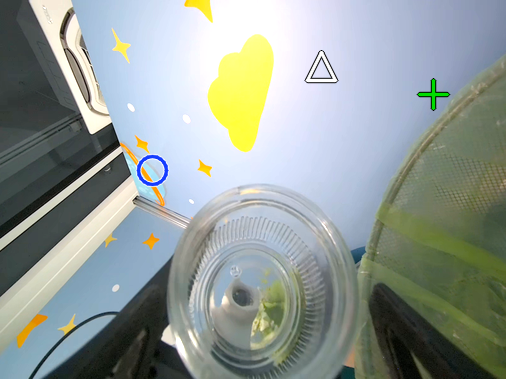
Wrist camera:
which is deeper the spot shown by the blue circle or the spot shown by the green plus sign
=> The spot shown by the blue circle
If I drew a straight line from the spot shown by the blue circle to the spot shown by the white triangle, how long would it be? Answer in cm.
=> 62.0 centimeters
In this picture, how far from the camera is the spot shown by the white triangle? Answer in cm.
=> 35.5 centimeters
